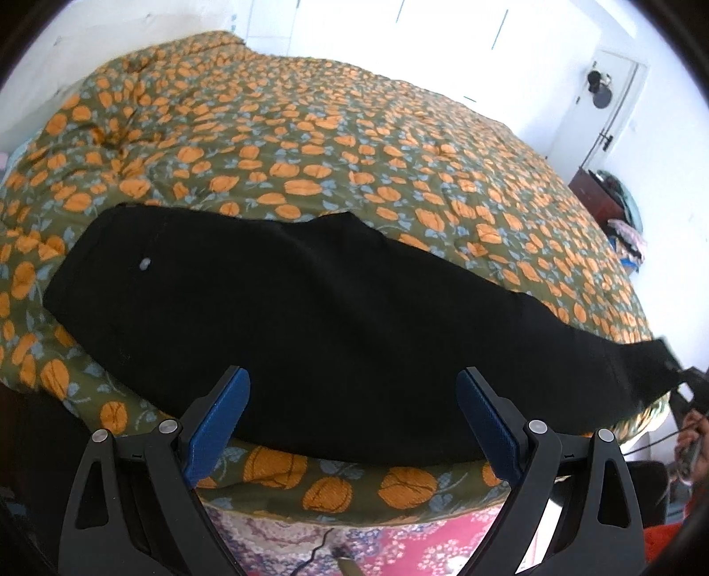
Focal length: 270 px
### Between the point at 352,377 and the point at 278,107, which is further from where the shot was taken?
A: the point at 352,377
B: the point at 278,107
B: the point at 278,107

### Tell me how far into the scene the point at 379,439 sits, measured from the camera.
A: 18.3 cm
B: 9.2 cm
A: 18.3 cm

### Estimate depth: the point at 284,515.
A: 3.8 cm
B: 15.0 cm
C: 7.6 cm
B: 15.0 cm

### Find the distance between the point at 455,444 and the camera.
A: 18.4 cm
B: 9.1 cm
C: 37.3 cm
A: 18.4 cm

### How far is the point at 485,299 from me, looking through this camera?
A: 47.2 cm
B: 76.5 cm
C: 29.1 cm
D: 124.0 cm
C: 29.1 cm

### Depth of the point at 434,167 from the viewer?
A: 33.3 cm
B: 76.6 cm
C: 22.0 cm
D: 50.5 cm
D: 50.5 cm

